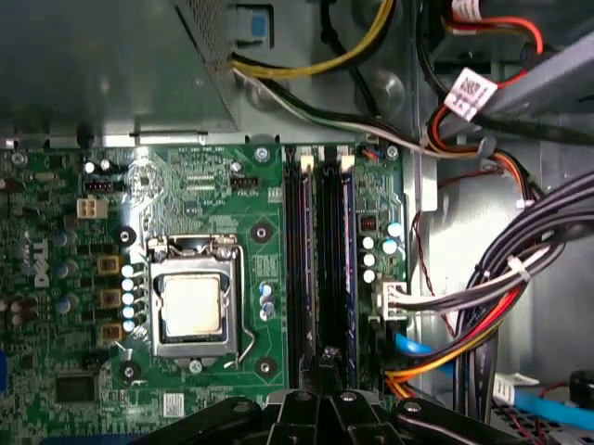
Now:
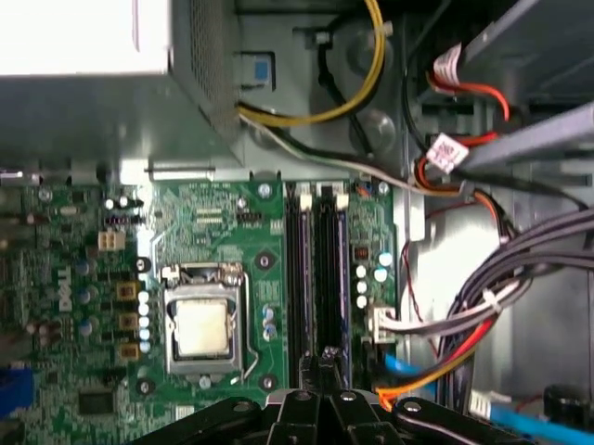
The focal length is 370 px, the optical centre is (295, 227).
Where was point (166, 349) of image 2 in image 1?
[153, 330]
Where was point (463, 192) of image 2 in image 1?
[482, 152]
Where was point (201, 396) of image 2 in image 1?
[192, 382]
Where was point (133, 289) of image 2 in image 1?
[115, 262]
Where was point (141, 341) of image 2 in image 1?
[125, 320]
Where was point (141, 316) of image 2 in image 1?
[125, 292]
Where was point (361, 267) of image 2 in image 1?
[368, 238]
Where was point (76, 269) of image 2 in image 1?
[53, 241]
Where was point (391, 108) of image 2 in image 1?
[400, 66]
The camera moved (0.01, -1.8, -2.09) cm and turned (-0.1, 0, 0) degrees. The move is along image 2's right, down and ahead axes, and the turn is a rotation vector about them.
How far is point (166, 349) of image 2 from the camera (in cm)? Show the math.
Same point in image 1: (153, 330)
Lens distortion: small
Corrected for the turn = (153, 330) rotated by (0.1, 0, 0) degrees = (153, 329)
Disparity in y = 329 - 349 = -20 px
Pixels from centre = 329 - 227 = 102 px
Depth = (focal length × move down - pixels from centre × move ahead) / disparity = (370 × (-1.8) - 102 × (-2.09)) / (-20) = (-666 - (-213.18)) / (-20) = -452.82 / (-20) = 22.6 cm
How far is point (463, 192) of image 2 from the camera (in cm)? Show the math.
Same point in image 1: (482, 152)
Lens distortion: small
Corrected for the turn = (482, 152) rotated by (0.1, 0, 0) degrees = (482, 151)
Disparity in y = 151 - 192 = -41 px
Pixels from centre = 151 - 227 = -76 px
Depth = (focal length × move down - pixels from centre × move ahead) / disparity = (370 × (-1.8) - (-76) × (-2.09)) / (-41) = (-666 - 158.84) / (-41) = -824.84 / (-41) = 20.1 cm
